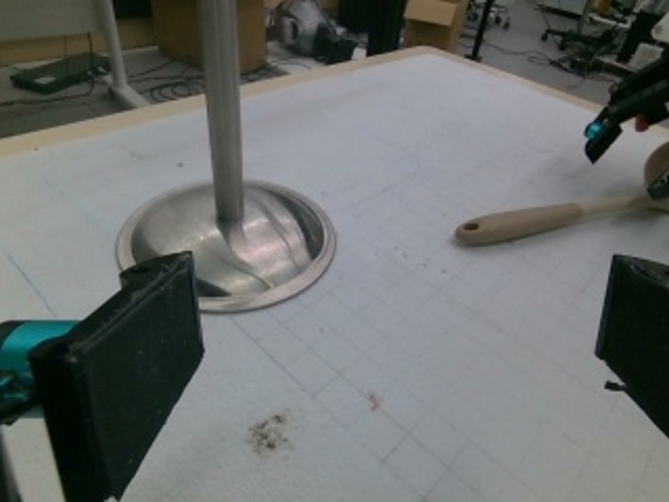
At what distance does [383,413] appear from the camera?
0.758 feet

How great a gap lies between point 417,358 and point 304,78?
447mm

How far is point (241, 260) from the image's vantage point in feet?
1.002

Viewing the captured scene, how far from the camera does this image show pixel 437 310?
290 mm

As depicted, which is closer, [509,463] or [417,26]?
[509,463]

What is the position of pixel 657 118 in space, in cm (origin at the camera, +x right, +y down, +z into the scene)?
(29.4, -12.1, 39.6)

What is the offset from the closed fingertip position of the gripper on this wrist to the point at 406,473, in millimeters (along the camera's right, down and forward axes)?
(19, 96, 95)

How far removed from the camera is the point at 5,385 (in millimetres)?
63

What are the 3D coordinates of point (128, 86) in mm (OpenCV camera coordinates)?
(-838, -670, 1880)

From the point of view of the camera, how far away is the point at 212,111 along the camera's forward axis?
0.863 feet

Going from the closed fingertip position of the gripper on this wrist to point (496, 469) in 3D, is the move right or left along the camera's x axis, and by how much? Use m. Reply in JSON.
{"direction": "right", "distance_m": 0.063}

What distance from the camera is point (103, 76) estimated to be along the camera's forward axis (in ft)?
6.598

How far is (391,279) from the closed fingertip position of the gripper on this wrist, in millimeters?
199

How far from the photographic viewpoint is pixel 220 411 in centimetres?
22.5

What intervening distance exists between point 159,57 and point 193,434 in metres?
2.466

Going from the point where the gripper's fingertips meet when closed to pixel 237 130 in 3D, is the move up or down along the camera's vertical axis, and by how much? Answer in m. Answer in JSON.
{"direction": "up", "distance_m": 0.079}

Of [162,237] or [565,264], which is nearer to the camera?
[162,237]

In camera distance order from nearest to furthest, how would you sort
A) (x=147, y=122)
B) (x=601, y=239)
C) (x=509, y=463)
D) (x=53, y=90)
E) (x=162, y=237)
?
(x=509, y=463)
(x=162, y=237)
(x=601, y=239)
(x=147, y=122)
(x=53, y=90)

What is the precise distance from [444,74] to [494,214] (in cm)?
36.7

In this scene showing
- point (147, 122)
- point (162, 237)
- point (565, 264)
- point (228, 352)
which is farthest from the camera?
point (147, 122)

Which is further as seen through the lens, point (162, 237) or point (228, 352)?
point (162, 237)

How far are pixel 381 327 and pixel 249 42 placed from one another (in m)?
2.181

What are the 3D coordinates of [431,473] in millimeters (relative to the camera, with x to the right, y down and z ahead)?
(45, 104, 209)

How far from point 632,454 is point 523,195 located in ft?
0.814

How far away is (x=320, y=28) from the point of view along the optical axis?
2370 millimetres

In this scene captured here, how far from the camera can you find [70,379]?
5.6cm

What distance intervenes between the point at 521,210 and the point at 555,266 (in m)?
0.053
